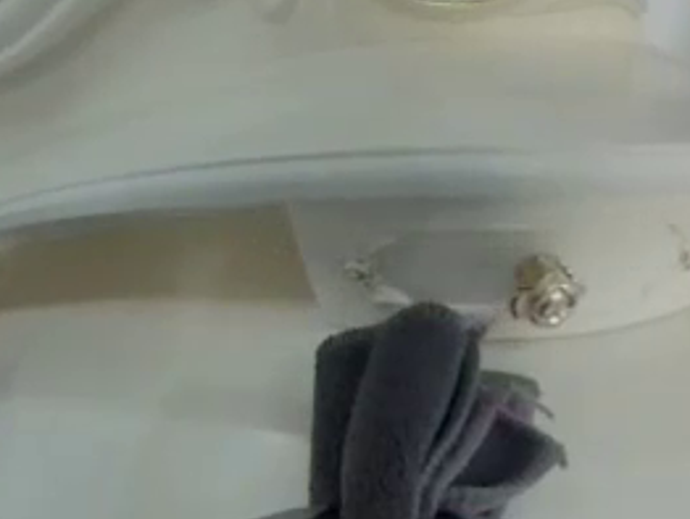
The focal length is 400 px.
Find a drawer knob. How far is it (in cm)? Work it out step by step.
Pixel: (541, 293)
Opposite edges: (532, 323), (556, 258)
Size in pixels = √((556 − 532)² + (323 − 258)²) = 69 px
Physical size ≈ 2.3 cm
Distance from the camera = focal length × physical size / size in pixels = 400 × 2.3 / 69 = 13.3 cm
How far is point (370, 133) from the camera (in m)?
0.11
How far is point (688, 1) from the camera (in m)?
0.16
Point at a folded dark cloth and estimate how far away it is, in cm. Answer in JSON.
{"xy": [401, 399], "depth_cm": 10.6}
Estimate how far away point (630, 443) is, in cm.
12.9
